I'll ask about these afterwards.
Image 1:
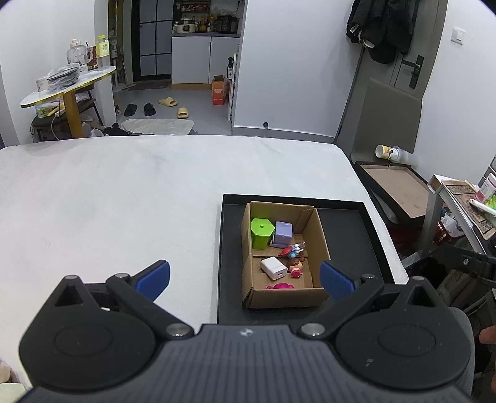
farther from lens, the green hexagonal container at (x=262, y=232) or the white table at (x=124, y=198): the white table
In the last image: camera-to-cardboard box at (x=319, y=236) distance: 424 mm
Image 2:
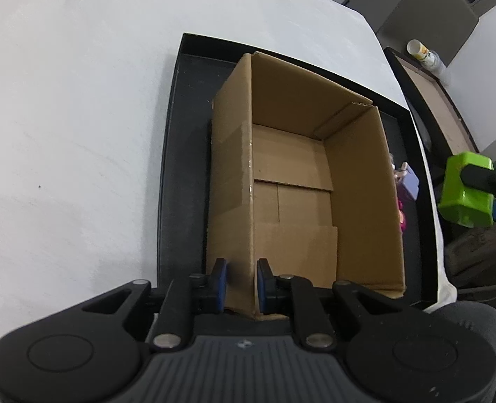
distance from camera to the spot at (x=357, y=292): 85 mm
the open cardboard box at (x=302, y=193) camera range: 259 mm
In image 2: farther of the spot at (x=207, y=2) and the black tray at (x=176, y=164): the spot at (x=207, y=2)
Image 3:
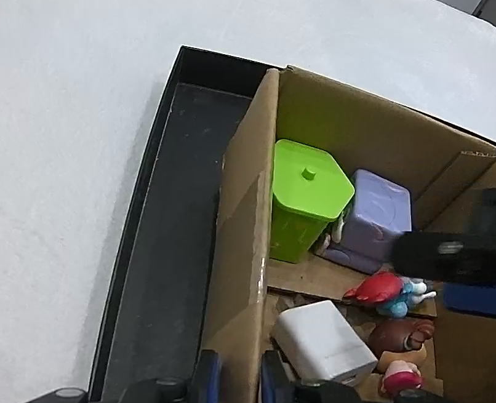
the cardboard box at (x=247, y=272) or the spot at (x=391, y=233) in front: the cardboard box at (x=247, y=272)
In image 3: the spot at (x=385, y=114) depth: 226 mm
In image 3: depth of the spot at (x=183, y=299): 230 mm
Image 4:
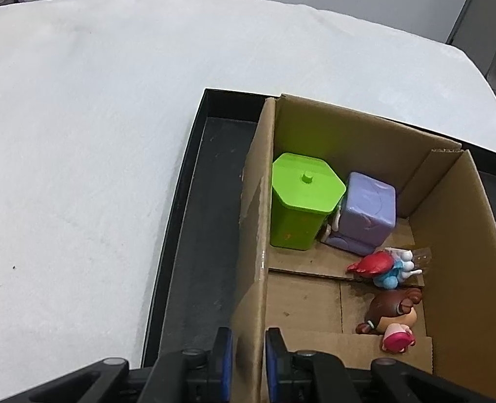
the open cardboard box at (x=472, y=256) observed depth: 193 mm
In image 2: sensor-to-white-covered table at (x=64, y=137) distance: 195 mm
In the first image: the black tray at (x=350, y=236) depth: 534 mm
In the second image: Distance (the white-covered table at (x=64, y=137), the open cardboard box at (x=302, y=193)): 240 mm
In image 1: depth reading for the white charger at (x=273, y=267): 420 mm
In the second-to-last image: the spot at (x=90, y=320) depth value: 210 mm
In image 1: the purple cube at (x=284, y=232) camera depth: 459 mm
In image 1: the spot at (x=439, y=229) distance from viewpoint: 544 mm
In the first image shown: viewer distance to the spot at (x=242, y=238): 471 mm
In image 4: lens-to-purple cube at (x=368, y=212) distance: 223 mm
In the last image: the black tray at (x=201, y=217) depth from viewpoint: 263 mm
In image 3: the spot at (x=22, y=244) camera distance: 223 mm
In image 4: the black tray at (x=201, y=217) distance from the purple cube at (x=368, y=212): 117 mm
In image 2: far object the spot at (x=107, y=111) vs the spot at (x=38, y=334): the spot at (x=107, y=111)
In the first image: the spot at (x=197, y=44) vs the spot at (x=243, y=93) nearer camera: the spot at (x=243, y=93)
